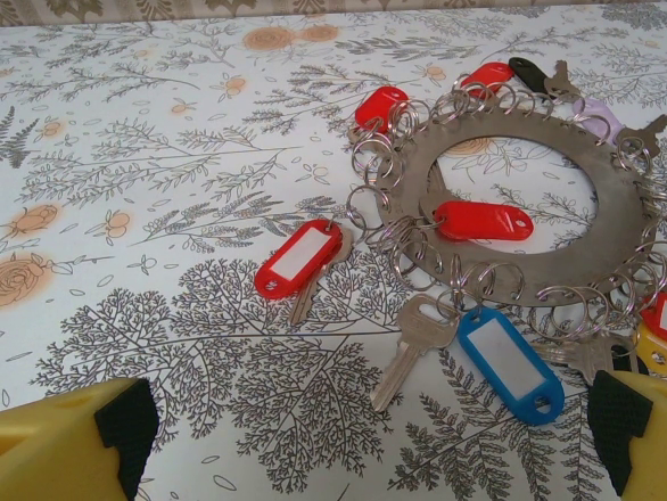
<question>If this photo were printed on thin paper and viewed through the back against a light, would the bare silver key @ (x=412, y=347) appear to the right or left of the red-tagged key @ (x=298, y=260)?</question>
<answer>left</answer>
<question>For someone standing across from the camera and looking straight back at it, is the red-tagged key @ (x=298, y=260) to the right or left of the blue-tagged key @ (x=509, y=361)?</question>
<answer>right</answer>
